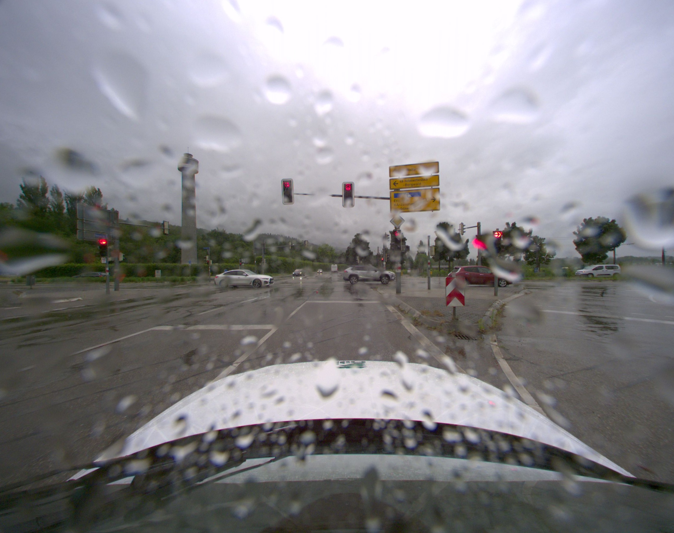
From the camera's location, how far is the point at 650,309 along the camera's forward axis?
893 cm

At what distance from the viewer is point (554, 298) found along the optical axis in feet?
39.6

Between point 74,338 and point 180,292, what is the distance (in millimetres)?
13519

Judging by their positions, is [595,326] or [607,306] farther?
[607,306]

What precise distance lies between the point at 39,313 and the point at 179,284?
2287 cm

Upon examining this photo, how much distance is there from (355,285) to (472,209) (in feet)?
38.3

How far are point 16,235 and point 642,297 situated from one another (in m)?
122

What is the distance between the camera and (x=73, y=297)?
15.2 metres

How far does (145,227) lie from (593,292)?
32.0 m

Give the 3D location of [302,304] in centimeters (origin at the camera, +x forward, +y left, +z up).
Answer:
(1026, 158, -160)

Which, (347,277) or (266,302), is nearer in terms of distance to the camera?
(266,302)

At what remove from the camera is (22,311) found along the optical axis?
10367 millimetres

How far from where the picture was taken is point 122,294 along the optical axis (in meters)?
16.6

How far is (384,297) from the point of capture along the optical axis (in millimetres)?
12210

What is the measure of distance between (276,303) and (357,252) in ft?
160

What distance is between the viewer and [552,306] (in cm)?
984

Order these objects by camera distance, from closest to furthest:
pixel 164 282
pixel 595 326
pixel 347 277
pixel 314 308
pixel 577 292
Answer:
pixel 595 326, pixel 314 308, pixel 577 292, pixel 347 277, pixel 164 282

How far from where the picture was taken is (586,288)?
642 inches

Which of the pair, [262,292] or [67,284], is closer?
[262,292]

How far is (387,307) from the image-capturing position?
9374 mm

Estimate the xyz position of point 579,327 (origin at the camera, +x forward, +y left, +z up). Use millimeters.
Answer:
(6507, -6134, -1580)

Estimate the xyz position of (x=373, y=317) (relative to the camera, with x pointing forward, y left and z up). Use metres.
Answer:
(7.64, -0.96, -1.56)

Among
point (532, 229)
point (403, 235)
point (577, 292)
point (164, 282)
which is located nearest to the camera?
point (577, 292)
